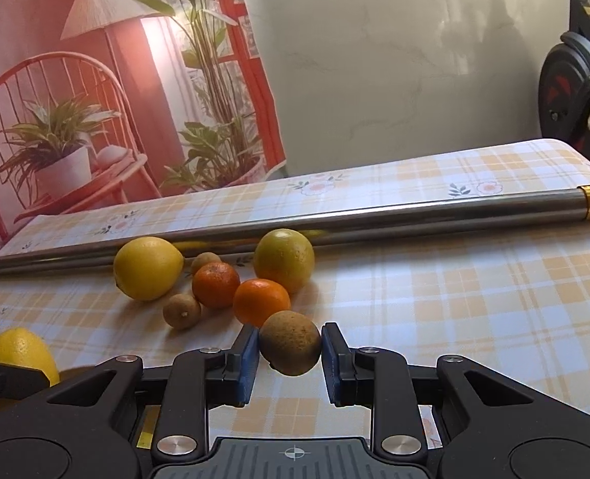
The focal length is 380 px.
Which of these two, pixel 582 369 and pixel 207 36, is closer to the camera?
pixel 582 369

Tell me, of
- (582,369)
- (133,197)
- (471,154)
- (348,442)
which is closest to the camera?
(348,442)

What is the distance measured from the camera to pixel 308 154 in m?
1.425

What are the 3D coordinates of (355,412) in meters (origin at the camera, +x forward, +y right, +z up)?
(0.191, 0.033, -0.094)

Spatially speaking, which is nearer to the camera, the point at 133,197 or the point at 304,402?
the point at 304,402

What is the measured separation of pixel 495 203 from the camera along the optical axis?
0.275 metres

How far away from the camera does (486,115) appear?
1237mm

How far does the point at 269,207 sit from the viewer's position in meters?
0.417

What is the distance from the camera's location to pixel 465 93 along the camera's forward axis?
1210 millimetres

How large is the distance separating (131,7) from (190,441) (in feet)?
3.332

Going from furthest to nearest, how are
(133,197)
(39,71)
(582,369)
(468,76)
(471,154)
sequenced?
(468,76), (133,197), (39,71), (471,154), (582,369)

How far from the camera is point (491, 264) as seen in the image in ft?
0.842

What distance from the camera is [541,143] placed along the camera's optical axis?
40.5 cm

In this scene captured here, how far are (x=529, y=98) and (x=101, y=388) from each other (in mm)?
1527

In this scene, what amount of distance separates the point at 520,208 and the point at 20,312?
1.701 feet

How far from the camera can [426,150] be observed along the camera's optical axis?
135.6 centimetres

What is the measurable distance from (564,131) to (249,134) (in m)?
0.969

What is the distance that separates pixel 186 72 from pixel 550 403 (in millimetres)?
1070

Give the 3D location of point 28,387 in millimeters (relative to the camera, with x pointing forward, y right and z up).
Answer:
(161, -147, -81)

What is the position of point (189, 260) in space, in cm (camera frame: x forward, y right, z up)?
(35.6, -10.1, -2.0)

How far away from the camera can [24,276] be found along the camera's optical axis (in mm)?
427

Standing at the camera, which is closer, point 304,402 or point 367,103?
point 304,402

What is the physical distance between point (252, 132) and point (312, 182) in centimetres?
77.8
